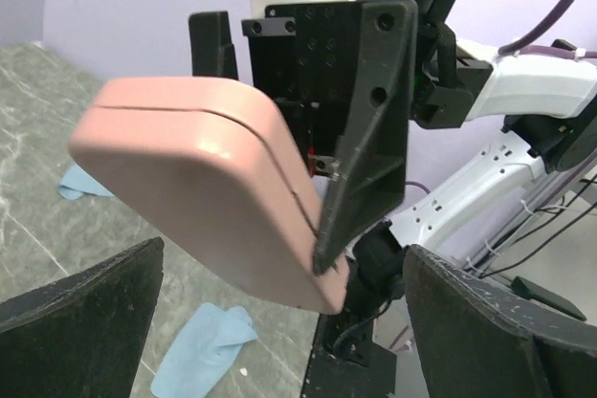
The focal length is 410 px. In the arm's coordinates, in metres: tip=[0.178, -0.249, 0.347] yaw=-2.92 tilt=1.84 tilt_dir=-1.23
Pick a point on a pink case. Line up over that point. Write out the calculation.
Pink case: at (182, 142)
Spot straight below the gripper: (281, 250)
Offset right in the picture ~ -0.042 m
Offset up in the picture ~ -0.009 m (as if seen from straight overhead; perspective puts the point's pixel above the landing spot)
Picture right, in the arm's axes = (cos(yaw), sin(yaw)) = (cos(-2.92), sin(-2.92)) = (-0.976, -0.220)
Picture up, in the arm's axes = (-sin(yaw), cos(yaw)) = (0.220, -0.976)
Move = offset right * picture right + offset up * picture up = -0.042 * (-0.976, -0.220) + (-0.009) * (0.220, -0.976) = (0.039, 0.018) m
New position = tip + move = (0.178, -0.249) + (0.039, 0.018) = (0.217, -0.231) m
Length of the move = sqrt(0.039**2 + 0.018**2) = 0.043 m
Lined up already (within 0.02 m)? 0.043 >= 0.02, so no
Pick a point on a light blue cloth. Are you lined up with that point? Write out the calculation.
Light blue cloth: at (216, 332)
Spot straight below the gripper: (281, 250)
Offset right in the picture ~ 0.037 m (as if seen from straight overhead; perspective puts the point's pixel left of the landing spot)
Offset up in the picture ~ 0.212 m (as if seen from straight overhead; perspective puts the point's pixel below the landing spot)
Picture right, in the arm's axes = (cos(yaw), sin(yaw)) = (cos(-2.92), sin(-2.92)) = (-0.976, -0.220)
Picture up, in the arm's axes = (-sin(yaw), cos(yaw)) = (0.220, -0.976)
Move = offset right * picture right + offset up * picture up = 0.037 * (-0.976, -0.220) + 0.212 * (0.220, -0.976) = (0.011, -0.215) m
New position = tip + move = (0.178, -0.249) + (0.011, -0.215) = (0.189, -0.464) m
Length of the move = sqrt(0.011**2 + (-0.215)**2) = 0.215 m
Lined up (within 0.02 m)? 0.215 >= 0.02, so no
